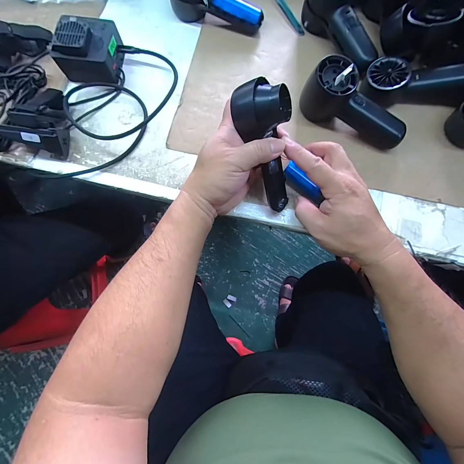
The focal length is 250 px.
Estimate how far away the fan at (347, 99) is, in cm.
33.7
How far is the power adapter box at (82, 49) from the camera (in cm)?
35.4
